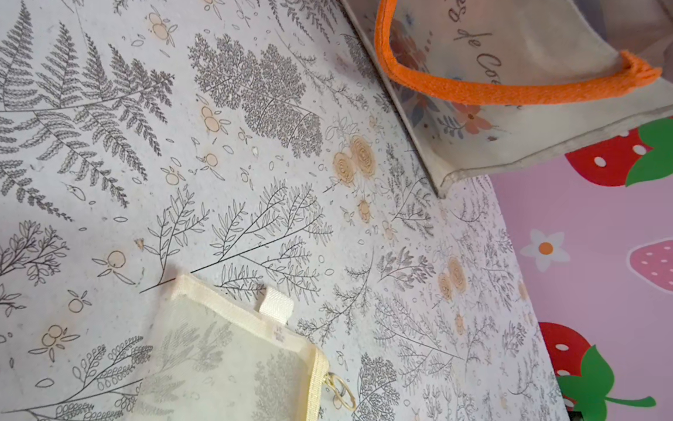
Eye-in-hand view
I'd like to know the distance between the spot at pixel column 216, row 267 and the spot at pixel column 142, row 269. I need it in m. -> 0.045 m.
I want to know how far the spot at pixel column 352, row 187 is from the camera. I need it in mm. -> 349 mm.
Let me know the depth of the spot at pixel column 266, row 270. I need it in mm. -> 239 mm.
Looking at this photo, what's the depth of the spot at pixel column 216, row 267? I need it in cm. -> 20.9 cm.
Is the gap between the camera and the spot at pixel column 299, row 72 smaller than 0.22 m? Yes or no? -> No.
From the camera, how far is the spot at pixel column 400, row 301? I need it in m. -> 0.357 m.
